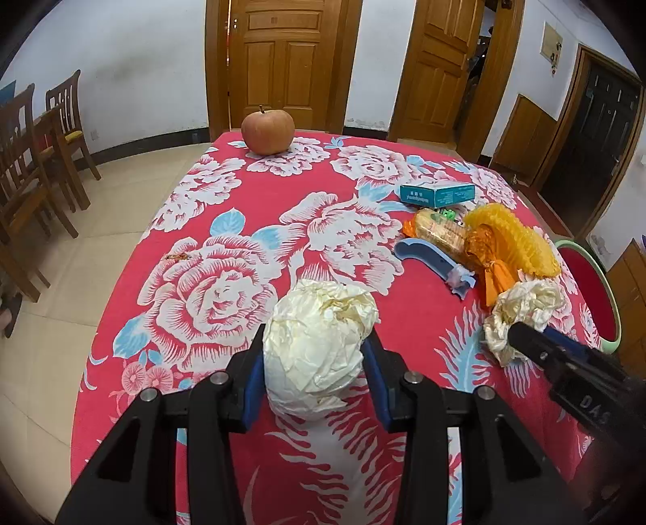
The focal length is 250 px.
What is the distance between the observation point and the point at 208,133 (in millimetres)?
1516

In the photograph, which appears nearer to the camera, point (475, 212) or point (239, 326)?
point (239, 326)

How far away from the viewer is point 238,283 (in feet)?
0.561

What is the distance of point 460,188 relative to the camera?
0.765 feet

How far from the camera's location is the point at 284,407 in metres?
0.091

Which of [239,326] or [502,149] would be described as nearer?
[239,326]

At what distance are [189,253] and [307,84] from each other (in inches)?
74.48

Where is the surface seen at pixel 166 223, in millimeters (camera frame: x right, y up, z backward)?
(-149, 43, -206)

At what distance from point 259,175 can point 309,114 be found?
1.783m

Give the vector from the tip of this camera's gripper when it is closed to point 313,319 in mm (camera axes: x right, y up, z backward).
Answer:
(-2, 14, 34)

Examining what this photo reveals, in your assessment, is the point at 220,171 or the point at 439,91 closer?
the point at 220,171

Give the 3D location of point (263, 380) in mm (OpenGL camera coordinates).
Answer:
(-23, -45, -90)

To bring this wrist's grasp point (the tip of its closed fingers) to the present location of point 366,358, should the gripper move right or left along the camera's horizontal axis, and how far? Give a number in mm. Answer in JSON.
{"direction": "right", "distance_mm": 19}

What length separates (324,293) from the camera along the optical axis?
0.105 meters

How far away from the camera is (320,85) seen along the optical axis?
4.911 ft

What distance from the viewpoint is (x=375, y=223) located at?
23.0cm

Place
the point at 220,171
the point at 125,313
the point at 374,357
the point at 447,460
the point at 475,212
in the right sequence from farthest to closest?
1. the point at 220,171
2. the point at 475,212
3. the point at 125,313
4. the point at 374,357
5. the point at 447,460

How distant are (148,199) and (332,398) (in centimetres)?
147.7

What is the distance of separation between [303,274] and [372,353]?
102mm

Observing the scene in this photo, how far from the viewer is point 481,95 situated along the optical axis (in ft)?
4.762

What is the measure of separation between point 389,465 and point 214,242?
20.5cm

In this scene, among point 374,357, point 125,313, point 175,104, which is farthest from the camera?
point 175,104

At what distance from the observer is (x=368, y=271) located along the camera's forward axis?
19.1 cm

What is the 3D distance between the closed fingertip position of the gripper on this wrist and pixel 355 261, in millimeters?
82

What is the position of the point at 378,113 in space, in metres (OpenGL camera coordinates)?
(0.434, 1.131, -1.543)

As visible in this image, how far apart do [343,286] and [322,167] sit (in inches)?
8.96

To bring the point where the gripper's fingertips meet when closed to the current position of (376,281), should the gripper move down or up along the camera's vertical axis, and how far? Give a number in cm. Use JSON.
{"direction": "up", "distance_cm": 2.4}
